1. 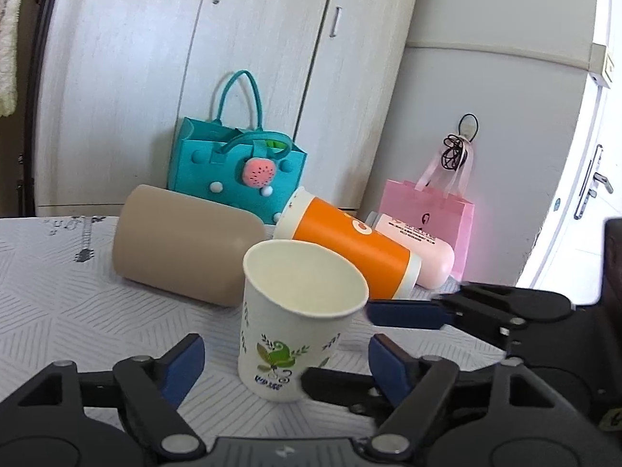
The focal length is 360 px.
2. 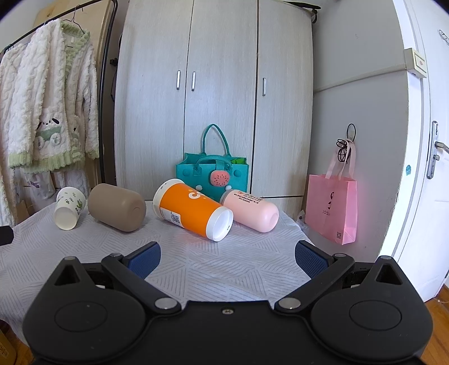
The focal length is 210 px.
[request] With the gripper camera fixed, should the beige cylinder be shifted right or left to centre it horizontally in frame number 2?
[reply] right
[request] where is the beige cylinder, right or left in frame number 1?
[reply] left
